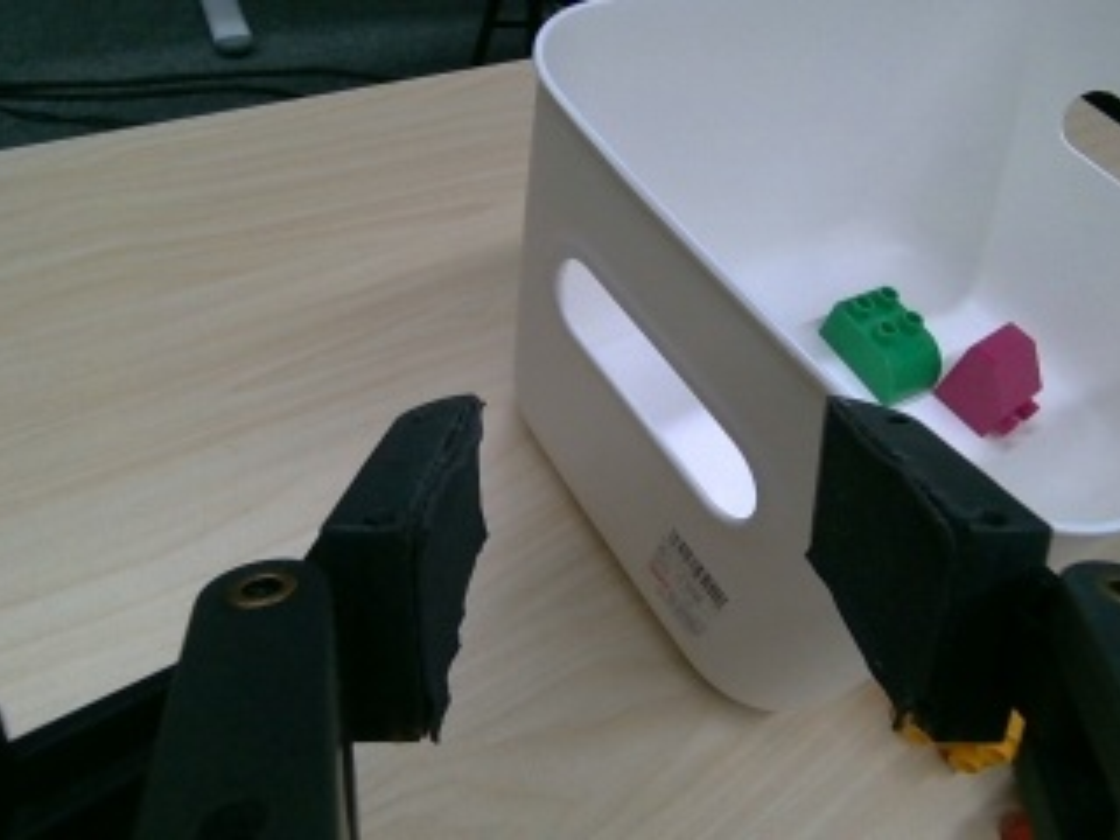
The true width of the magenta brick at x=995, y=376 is 43mm.
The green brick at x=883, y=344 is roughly 53mm across.
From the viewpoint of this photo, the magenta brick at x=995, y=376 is 320mm away.
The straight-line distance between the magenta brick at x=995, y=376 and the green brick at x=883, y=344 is 47mm.
